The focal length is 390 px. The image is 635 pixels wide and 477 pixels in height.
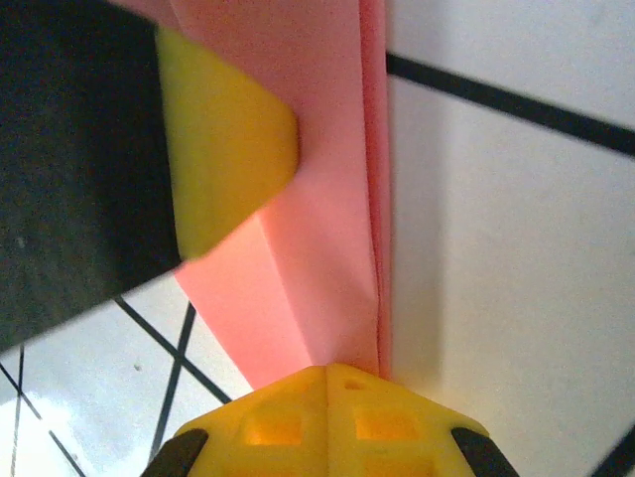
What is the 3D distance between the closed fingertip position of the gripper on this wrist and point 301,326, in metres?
0.015

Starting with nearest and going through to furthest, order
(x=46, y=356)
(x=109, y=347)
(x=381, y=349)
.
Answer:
(x=381, y=349) < (x=109, y=347) < (x=46, y=356)

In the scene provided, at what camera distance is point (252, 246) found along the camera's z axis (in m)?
0.101

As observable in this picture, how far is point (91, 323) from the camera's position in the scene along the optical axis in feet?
0.504

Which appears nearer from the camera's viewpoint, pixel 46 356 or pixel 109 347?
pixel 109 347

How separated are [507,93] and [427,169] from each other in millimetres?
18

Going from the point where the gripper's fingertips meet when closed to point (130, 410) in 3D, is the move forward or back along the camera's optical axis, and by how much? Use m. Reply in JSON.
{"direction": "forward", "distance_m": 0.055}

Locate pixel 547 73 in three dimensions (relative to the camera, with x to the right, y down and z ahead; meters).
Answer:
(0.037, -0.028, 0.063)

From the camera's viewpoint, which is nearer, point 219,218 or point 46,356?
point 219,218

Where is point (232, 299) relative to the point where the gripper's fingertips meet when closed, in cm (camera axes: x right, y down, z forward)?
(-2.5, -1.9, 1.6)

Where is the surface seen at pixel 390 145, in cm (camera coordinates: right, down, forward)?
(1.5, -2.0, 7.9)

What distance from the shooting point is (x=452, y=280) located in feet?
0.250

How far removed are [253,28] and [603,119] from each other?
73 millimetres

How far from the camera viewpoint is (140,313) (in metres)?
0.135

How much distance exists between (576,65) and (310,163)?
5.1 cm

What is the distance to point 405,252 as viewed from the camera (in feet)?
0.265

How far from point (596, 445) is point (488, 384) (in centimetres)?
1.9

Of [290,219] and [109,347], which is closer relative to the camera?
[290,219]

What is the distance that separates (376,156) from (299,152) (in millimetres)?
18

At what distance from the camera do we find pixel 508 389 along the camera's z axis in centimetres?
7.4

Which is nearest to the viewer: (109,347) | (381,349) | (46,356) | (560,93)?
(560,93)

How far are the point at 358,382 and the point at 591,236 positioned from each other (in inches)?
1.96

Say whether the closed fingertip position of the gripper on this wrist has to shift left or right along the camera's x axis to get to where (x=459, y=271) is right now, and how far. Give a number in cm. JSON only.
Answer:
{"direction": "right", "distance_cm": 2.5}

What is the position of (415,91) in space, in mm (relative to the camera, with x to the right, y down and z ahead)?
(19, -29, 75)

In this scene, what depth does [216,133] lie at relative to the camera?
2.43 inches

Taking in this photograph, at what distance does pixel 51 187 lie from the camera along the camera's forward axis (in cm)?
5.0

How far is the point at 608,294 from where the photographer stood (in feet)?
0.207
